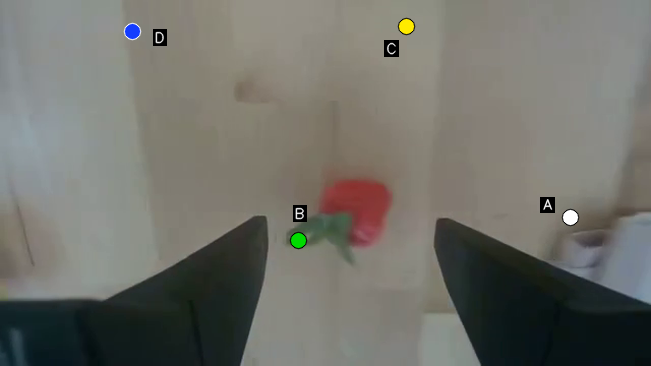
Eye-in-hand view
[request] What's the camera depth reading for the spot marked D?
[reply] From the lens, the spot marked D is about 14.7 cm away.
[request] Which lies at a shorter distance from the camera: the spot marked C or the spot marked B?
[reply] Comparing how far the spot marked C and the spot marked B are from the camera, the nearer is the spot marked C.
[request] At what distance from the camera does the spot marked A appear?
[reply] In camera coordinates, the spot marked A has a depth of 17.4 cm.
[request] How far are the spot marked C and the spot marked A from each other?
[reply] Measured in 3D, the distance from the spot marked C to the spot marked A is 13.2 cm.
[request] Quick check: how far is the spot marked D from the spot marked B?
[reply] The direct distance between the spot marked D and the spot marked B works out to 12.5 cm.
